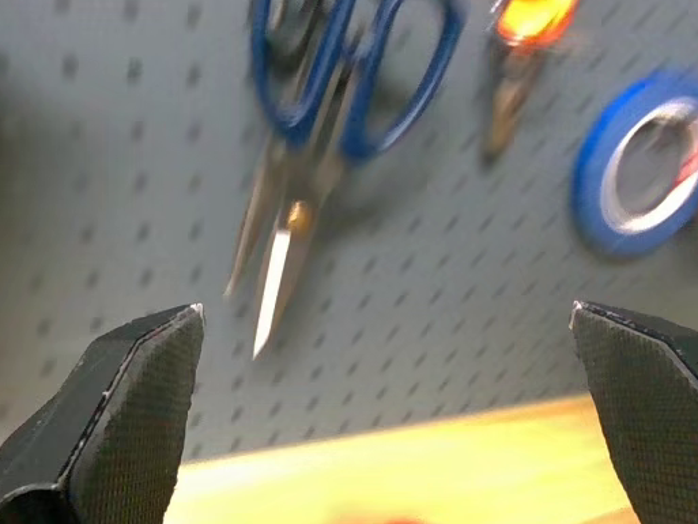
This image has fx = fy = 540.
Which sits in front relative to the camera, pixel (x=206, y=119) or pixel (x=408, y=272)? Format: JSON -> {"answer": "pixel (x=206, y=119)"}
Determine whether pixel (x=172, y=129) is positioned farther from the camera than pixel (x=442, y=319). Format: JSON -> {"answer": false}
From the camera, how far is pixel (x=172, y=12) (cm)? Format: JSON -> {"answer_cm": 22.7}
Along the viewing direction, how far away is pixel (x=606, y=136) (cm)? Format: JSON -> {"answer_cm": 31.5}
Where along the depth axis is pixel (x=538, y=290), counting from the camera (cm)? Format: JSON -> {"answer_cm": 37.5}
Give an estimate of the distance between pixel (x=538, y=290) and pixel (x=442, y=319). Use cm. Format: JSON -> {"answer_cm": 7.2}
